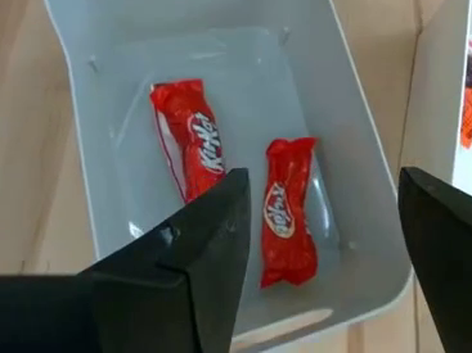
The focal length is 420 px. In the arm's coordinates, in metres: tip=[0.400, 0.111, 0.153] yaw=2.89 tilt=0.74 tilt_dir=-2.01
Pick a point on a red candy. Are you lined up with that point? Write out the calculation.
Red candy: pixel (288, 248)
Spot straight below the gripper: (275, 239)
Gap right in the picture ≈ 0.008 m
Gap up in the picture ≈ -0.005 m
Picture right, in the arm's axes = (cos(yaw), sin(yaw)) = (cos(2.89), sin(2.89)) = (-0.969, 0.249)
Picture up, in the arm's axes = (-sin(yaw), cos(yaw)) = (-0.249, -0.969)
Move = gap right × picture right + gap up × picture up = 0.008 × (-0.969, 0.249) + (-0.005) × (-0.249, -0.969) = (-0.007, 0.007) m
Target = tip + move = (0.400, 0.111) + (-0.007, 0.007) = (0.393, 0.118) m
Length of the move = √((-0.007)² + 0.007²) = 0.010 m
Lined up (within 0.02 m)? 0.010 < 0.02, so yes
